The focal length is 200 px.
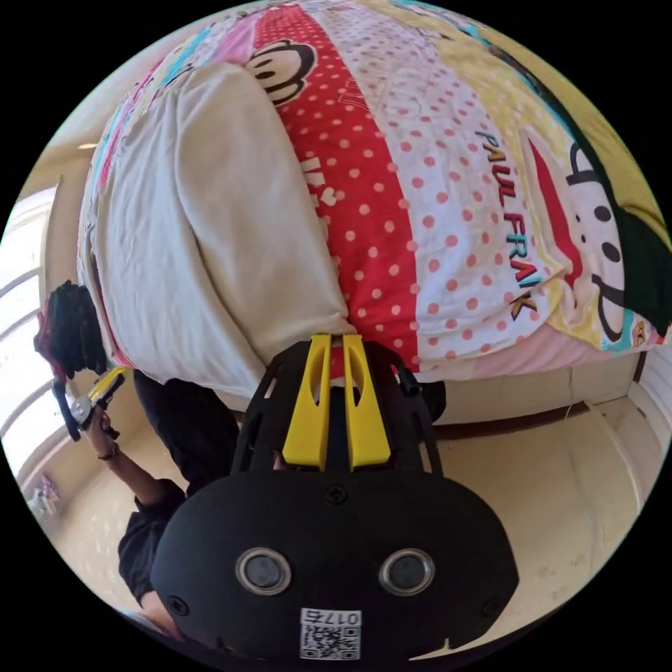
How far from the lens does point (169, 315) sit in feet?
0.629

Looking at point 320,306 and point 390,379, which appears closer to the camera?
point 390,379

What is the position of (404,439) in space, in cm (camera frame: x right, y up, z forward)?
(2.4, -3.5, 6.4)

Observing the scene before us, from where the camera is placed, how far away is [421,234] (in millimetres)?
113

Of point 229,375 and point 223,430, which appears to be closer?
point 229,375

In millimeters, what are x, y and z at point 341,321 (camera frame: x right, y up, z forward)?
(3, 15, 137)

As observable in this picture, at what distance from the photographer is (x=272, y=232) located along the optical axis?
0.117m

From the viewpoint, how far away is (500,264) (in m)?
0.103

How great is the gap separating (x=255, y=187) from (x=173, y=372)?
11.66 inches

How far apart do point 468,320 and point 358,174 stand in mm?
131

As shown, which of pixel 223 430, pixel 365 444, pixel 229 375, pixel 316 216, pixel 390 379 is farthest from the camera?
pixel 223 430

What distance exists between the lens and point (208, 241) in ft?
0.384

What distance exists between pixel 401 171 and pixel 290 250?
0.099 m

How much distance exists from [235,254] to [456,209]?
15.6 centimetres

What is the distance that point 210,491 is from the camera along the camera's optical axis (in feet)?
0.134

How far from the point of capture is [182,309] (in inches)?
7.06

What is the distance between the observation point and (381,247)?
12.2cm

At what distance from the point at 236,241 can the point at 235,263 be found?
0.052 feet

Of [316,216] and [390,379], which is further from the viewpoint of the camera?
[316,216]

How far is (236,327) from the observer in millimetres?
144

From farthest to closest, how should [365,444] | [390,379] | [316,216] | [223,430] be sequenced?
[223,430] → [316,216] → [390,379] → [365,444]

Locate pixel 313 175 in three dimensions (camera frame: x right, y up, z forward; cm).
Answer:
(-1.8, 12.4, 11.4)

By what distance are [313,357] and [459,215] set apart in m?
0.132
